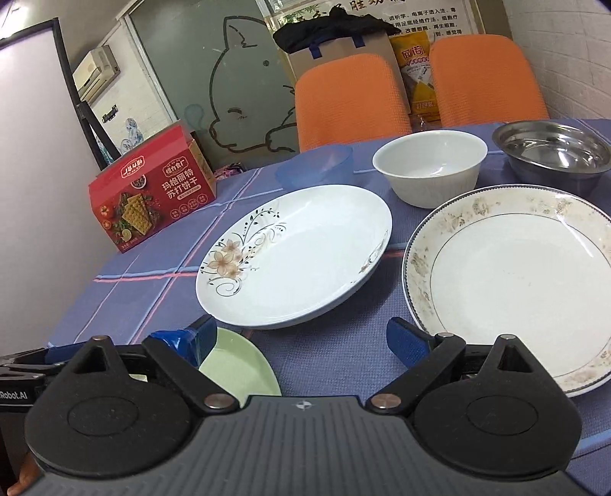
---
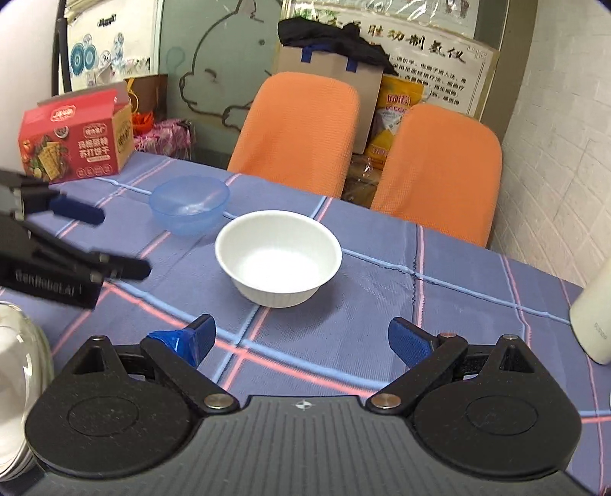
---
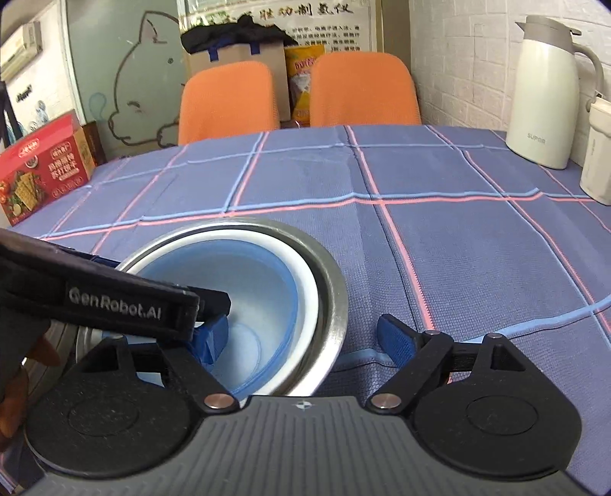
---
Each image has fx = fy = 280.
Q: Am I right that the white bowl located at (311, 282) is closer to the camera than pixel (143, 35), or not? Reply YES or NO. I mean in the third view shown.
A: YES
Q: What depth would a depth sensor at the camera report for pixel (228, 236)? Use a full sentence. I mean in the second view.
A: The distance between the lens and pixel (228, 236) is 27 cm.
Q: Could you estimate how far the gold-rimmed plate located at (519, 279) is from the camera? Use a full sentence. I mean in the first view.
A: The estimated depth of the gold-rimmed plate located at (519, 279) from the camera is 15 cm.
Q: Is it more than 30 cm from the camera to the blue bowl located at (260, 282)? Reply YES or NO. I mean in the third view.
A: NO
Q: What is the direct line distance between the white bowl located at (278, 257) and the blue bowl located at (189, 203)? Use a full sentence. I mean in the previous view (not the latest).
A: distance from the white bowl located at (278, 257) to the blue bowl located at (189, 203) is roughly 16 cm
